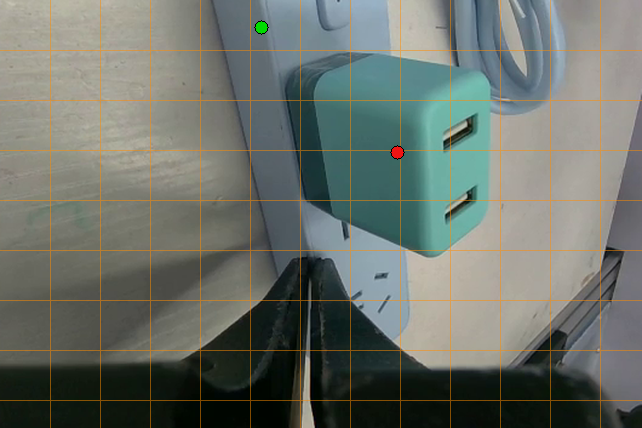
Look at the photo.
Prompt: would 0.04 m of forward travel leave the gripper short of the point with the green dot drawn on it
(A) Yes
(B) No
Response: B

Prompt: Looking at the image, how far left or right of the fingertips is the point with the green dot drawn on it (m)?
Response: Left: 0.011 m.

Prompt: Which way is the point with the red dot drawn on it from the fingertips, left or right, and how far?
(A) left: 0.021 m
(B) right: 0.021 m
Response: B

